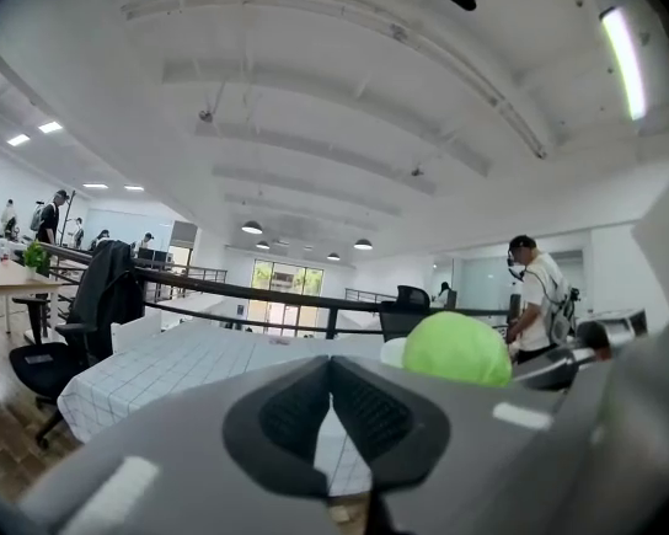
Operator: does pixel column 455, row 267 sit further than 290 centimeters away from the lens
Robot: yes
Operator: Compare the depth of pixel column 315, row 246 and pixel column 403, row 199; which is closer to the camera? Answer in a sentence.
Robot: Of pixel column 315, row 246 and pixel column 403, row 199, the shallower in depth is pixel column 403, row 199.
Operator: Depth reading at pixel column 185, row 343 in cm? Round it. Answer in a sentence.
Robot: The camera sees pixel column 185, row 343 at a depth of 66 centimeters.
